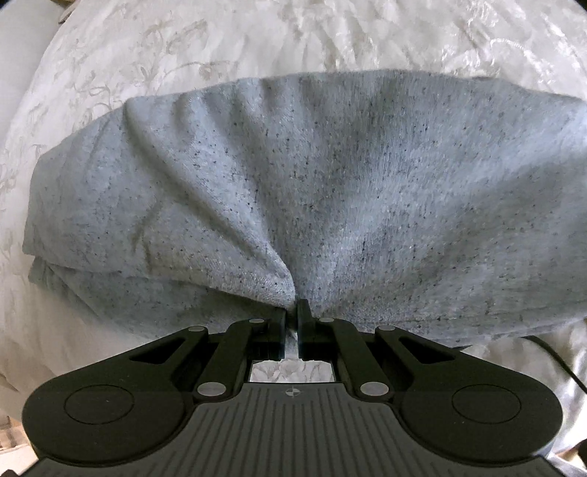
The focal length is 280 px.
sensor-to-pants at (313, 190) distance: 15 cm.
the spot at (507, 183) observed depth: 13 cm.
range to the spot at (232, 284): 15 cm.
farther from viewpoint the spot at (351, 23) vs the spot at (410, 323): The spot at (351, 23).
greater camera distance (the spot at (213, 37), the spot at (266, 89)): The spot at (213, 37).
